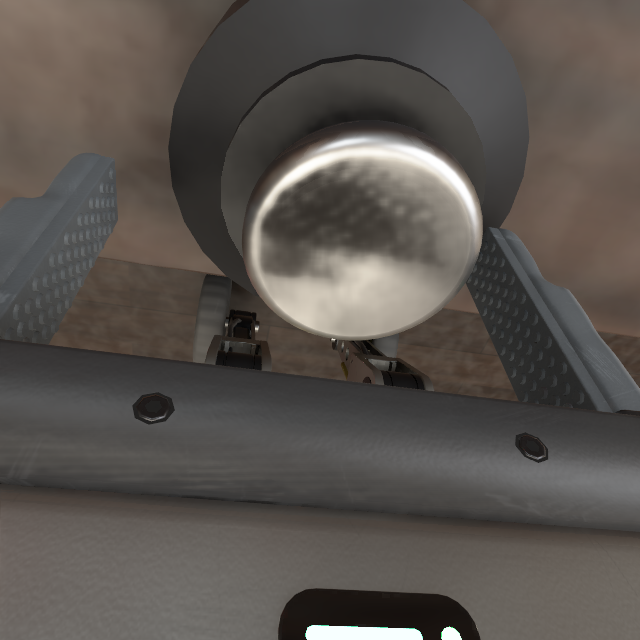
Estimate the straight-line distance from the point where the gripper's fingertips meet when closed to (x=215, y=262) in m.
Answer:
0.039

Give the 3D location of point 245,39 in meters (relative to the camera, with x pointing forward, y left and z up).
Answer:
(0.124, 0.019, 0.071)

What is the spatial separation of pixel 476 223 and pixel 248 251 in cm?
5.5

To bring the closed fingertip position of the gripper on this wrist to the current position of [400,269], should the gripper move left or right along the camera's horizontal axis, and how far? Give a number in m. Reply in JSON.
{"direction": "right", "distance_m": 0.024}

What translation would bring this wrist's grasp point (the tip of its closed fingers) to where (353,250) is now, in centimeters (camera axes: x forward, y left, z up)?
(-3.1, -1.2, -1.3)

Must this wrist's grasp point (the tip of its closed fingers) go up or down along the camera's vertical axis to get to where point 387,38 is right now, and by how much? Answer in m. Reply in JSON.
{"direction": "up", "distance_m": 0.040}

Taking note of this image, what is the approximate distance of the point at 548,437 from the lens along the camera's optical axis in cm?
7.0

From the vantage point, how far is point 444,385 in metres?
1.387

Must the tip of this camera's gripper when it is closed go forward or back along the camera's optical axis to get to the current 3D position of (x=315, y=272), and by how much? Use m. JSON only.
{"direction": "back", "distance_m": 0.027}

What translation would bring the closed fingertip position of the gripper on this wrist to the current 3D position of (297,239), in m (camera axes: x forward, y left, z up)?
(-0.033, 0.001, -0.011)

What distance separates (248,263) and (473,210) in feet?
0.181

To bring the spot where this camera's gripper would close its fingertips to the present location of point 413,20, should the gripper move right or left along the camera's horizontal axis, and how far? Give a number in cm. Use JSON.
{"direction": "right", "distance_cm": 2.7}

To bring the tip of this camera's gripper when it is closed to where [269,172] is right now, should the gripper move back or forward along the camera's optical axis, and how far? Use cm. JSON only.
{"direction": "back", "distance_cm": 4.0}

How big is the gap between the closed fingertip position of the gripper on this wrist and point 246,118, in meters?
0.036

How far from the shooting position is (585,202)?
0.200 m

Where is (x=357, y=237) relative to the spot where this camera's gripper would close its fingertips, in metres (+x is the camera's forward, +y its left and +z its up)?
(-0.033, -0.013, -0.010)

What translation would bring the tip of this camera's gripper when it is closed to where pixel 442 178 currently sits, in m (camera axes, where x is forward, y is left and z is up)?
(-0.042, -0.031, 0.001)

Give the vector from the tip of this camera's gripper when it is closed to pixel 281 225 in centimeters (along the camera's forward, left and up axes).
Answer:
(-3.6, 0.5, -0.8)

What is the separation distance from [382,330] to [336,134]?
2.17 inches

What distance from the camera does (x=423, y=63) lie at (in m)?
0.123
